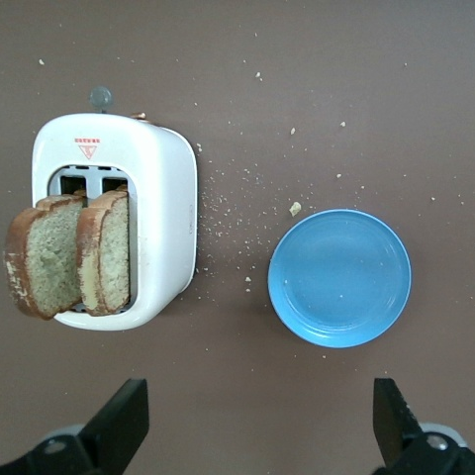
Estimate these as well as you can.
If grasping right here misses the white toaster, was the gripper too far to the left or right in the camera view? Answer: right
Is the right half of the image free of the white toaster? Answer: yes
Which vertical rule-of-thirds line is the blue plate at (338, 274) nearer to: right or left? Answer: right
